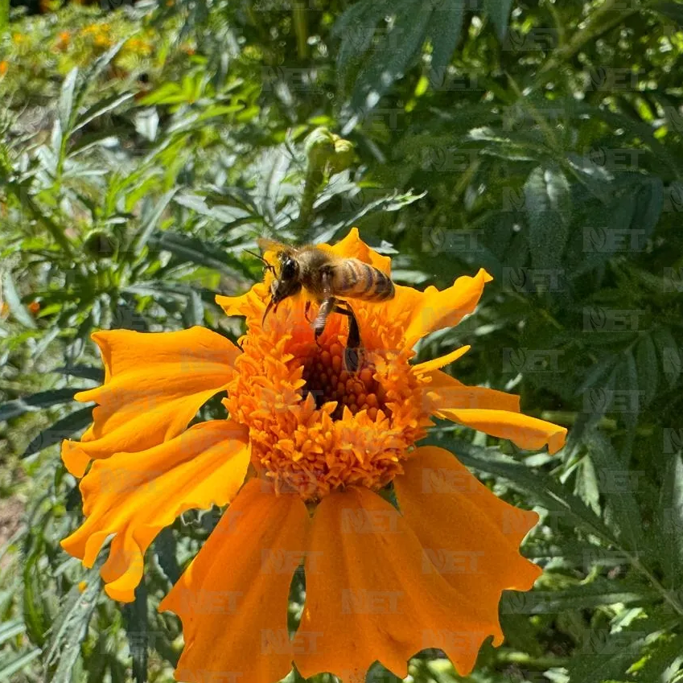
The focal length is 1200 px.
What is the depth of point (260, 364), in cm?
12.4
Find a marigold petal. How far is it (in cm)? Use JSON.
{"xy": [377, 594], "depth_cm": 11.8}
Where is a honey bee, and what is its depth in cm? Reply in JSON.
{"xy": [326, 286], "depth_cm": 12.4}
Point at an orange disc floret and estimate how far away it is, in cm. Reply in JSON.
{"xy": [327, 403], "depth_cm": 11.9}
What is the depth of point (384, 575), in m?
0.119
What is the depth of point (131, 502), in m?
0.118
